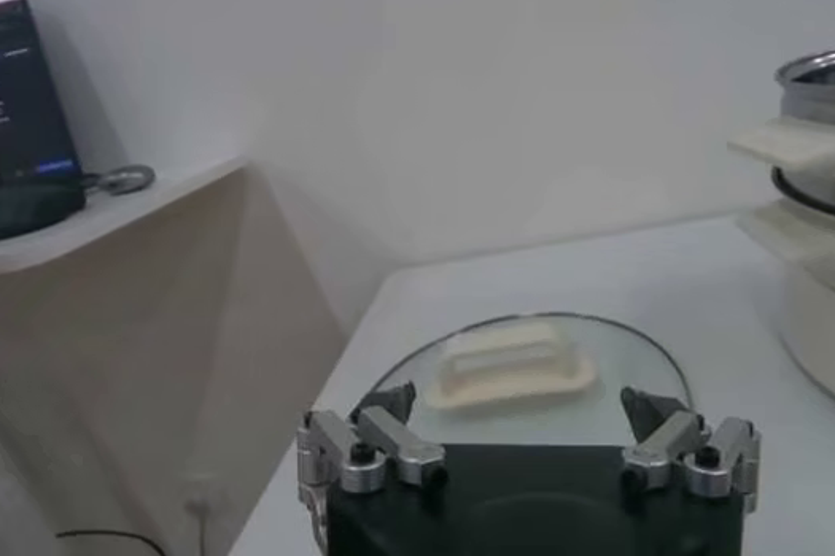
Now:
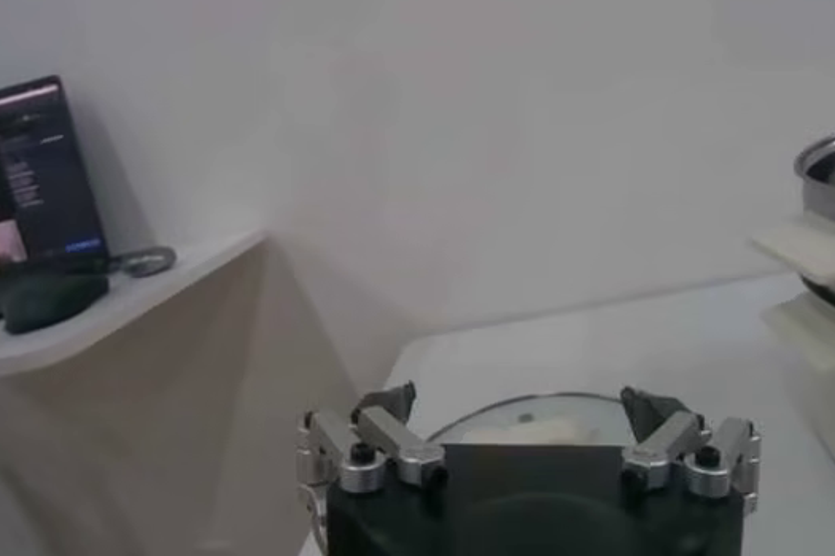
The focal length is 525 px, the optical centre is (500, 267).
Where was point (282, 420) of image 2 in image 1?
[264, 352]
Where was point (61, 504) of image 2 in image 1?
[40, 435]
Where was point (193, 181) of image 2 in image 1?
[170, 105]
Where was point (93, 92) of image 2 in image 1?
[59, 4]
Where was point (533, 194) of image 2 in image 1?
[518, 125]
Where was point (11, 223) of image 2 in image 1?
out of view
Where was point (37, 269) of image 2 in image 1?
[8, 184]
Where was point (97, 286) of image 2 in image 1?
[75, 199]
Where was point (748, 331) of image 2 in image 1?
[722, 259]
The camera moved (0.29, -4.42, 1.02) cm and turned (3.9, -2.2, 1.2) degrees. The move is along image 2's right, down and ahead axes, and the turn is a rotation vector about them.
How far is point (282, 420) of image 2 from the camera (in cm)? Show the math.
Match in image 1: (264, 352)
Lens distortion: small
Without the rotation = (264, 352) rotated by (-3.9, 2.2, -1.2) degrees = (287, 392)
Shift in y = 392 - 420 = -28 px
Pixels from centre = 392 - 267 = 125 px
Depth = (focal length × move down - pixels from centre × move ahead) / shift = (525 × (-4.42) - 125 × 1.02) / (-28) = (-2320.5 - 127.5) / (-28) = -2448 / (-28) = 87.4 cm
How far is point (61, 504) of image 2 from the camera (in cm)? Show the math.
Match in image 1: (40, 435)
Lens distortion: small
Without the rotation = (40, 435) rotated by (-3.9, 2.2, -1.2) degrees = (68, 479)
Shift in y = 479 - 504 = -25 px
Pixels from centre = 479 - 267 = 212 px
Depth = (focal length × move down - pixels from centre × move ahead) / shift = (525 × (-4.42) - 212 × 1.02) / (-25) = (-2320.5 - 216.24) / (-25) = -2536.74 / (-25) = 101.5 cm
